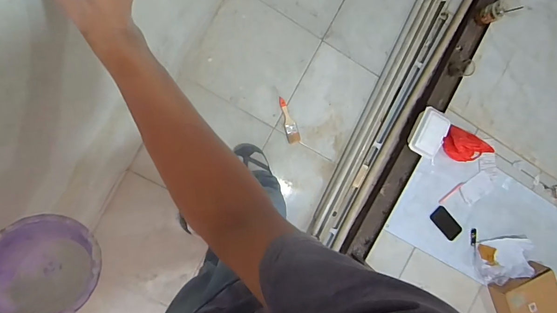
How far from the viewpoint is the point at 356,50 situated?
141.4 cm

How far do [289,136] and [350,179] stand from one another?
0.310 metres

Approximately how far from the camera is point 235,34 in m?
1.326

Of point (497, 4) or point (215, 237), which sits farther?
point (497, 4)

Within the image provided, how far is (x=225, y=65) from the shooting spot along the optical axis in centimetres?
133.3

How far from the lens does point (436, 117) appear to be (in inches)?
53.64

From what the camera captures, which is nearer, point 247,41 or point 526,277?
point 247,41

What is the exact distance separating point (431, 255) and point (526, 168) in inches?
23.23

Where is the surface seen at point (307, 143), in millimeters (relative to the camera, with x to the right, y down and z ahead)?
(117, -52, 1420)

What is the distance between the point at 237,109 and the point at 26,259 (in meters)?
0.970

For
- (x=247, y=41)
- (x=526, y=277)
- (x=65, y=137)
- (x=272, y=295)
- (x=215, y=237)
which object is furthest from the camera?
(x=526, y=277)

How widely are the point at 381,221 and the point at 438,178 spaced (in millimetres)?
333

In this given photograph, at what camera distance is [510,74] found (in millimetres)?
1548

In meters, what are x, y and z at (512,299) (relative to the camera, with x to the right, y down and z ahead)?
(1.033, 0.629, 1.530)

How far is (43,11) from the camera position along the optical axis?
35.7 centimetres

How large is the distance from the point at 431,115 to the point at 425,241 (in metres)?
0.565

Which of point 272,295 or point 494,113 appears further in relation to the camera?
point 494,113

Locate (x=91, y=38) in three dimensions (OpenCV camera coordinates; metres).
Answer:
(-0.177, -0.112, 0.329)

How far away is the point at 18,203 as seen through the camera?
543 mm

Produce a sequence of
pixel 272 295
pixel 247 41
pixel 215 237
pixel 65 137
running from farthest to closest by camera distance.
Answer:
1. pixel 247 41
2. pixel 65 137
3. pixel 215 237
4. pixel 272 295

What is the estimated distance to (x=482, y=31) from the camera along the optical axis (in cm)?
145.4

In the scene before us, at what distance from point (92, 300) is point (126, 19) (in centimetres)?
128.5

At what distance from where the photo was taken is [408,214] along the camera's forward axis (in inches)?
60.69
